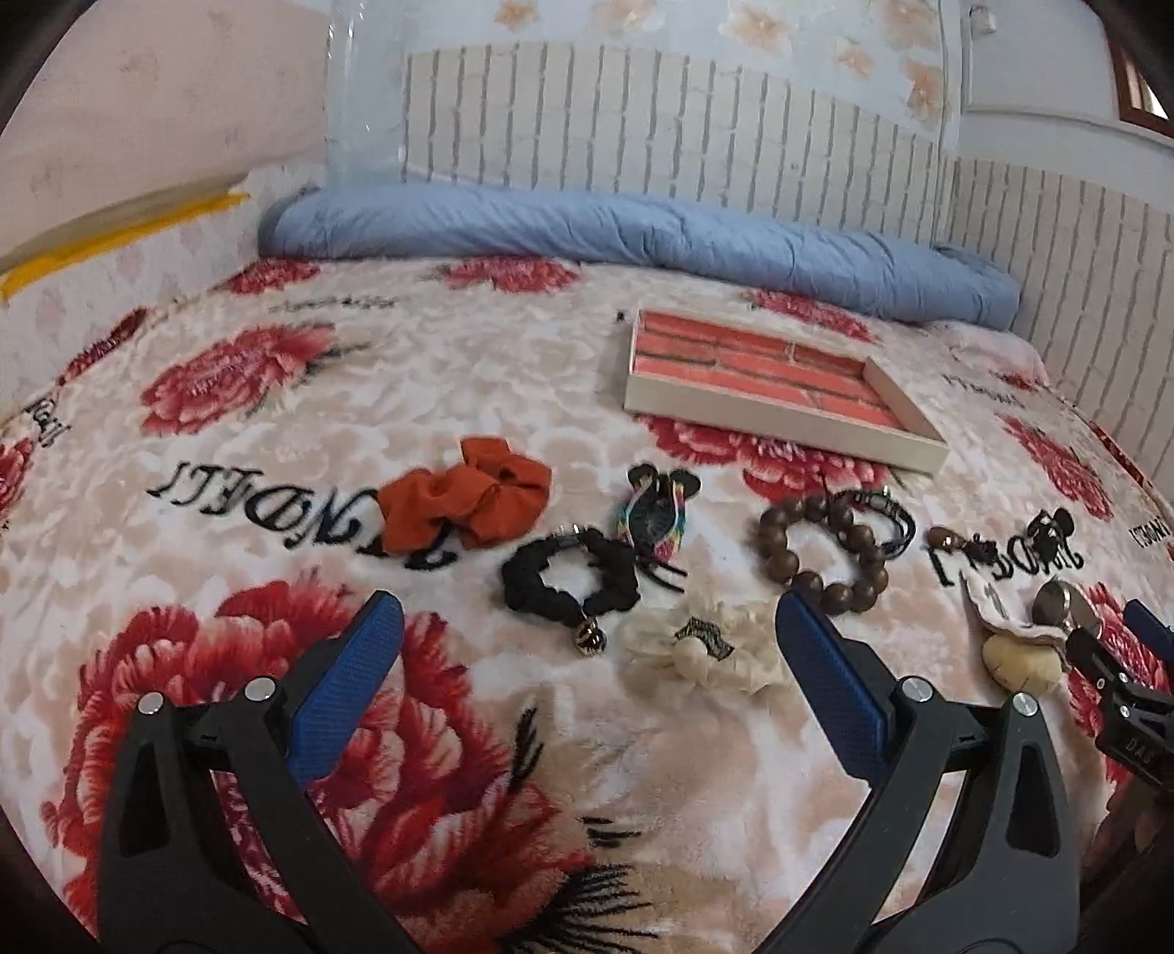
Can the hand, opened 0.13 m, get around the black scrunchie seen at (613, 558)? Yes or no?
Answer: yes
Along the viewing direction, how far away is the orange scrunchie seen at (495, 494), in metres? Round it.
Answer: 0.22 m
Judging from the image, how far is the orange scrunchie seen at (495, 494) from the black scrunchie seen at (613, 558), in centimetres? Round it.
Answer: 7 cm
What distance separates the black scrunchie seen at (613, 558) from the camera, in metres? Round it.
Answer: 0.23 m
